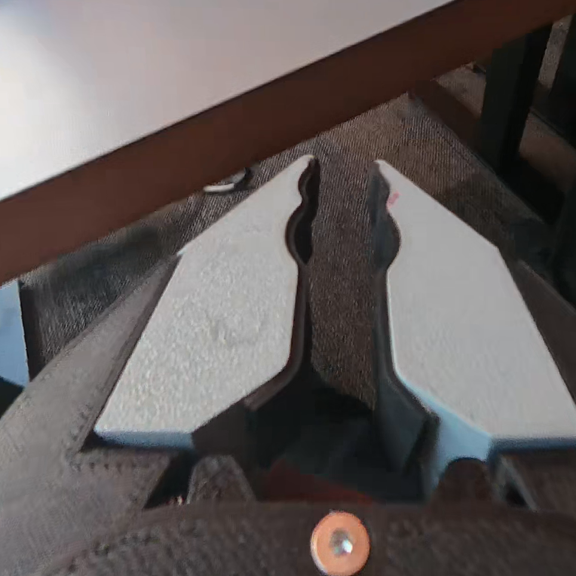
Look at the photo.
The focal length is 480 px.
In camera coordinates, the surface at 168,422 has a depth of seven centimetres.
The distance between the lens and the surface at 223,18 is seventeen centimetres.
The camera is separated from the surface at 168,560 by six centimetres.
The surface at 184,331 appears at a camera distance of eight centimetres.
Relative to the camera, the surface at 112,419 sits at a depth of seven centimetres.
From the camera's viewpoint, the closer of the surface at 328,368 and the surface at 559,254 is the surface at 559,254.
